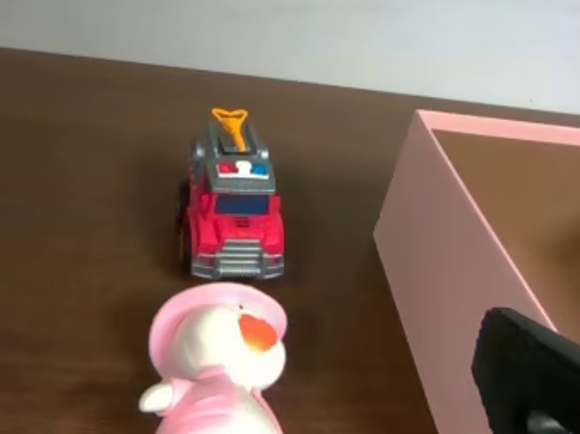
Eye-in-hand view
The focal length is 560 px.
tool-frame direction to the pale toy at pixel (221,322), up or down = Down.
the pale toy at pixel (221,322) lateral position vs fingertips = Right 0.3cm.
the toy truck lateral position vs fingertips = Right 0.7cm.
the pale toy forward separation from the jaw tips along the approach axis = 12.0cm.
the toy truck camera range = 31.6cm.
